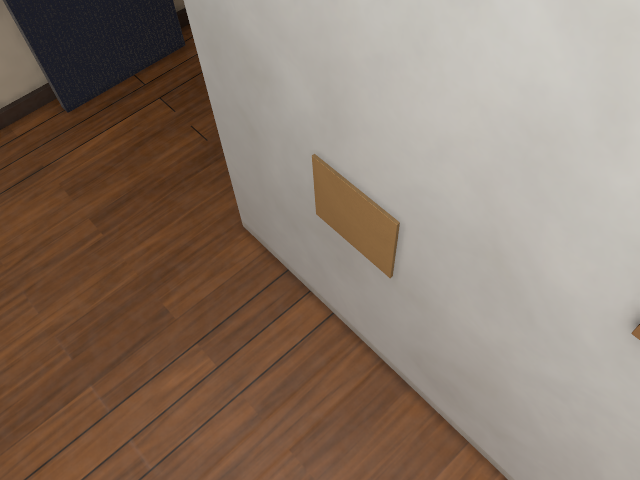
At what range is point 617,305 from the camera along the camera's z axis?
975mm

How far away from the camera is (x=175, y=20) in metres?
2.93

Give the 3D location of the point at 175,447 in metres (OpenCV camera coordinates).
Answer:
(-0.482, 0.693, 1.958)

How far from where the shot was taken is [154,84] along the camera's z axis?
115.01 inches

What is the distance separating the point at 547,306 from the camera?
1.13m

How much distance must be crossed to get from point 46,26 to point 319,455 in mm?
2071

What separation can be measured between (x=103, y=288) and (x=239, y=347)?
2.004 feet

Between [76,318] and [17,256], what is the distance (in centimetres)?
41.9

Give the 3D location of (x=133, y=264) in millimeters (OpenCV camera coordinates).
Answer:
(-749, 98, 2354)

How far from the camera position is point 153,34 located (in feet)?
9.50

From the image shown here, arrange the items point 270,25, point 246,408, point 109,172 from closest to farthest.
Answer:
point 270,25 → point 246,408 → point 109,172

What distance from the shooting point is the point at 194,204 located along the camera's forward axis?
250.6cm

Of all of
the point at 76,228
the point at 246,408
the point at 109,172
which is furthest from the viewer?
the point at 109,172

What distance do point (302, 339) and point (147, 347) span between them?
1.874 ft

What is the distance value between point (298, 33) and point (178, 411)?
4.508ft

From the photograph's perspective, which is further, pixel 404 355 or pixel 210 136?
pixel 210 136

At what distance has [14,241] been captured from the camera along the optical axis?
2437 millimetres

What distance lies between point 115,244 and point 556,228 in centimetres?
189.2

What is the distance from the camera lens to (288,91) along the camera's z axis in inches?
55.36

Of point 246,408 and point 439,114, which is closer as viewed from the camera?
point 439,114

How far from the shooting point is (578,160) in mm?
851

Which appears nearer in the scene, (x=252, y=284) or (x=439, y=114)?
(x=439, y=114)

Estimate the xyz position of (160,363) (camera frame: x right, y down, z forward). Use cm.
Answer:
(-57.7, 44.7, 212.1)
